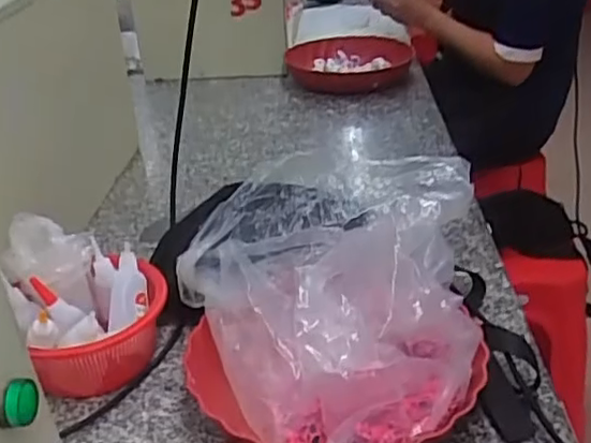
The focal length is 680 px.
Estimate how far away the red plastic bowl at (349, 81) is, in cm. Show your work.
Endpoints: (284, 63), (411, 63)
True size ≈ 23.8 cm
Apparent size = 411 − 284 = 127 px
Depth = focal length × true size / apparent size = 680 × 23.8 / 127 = 127.4 cm
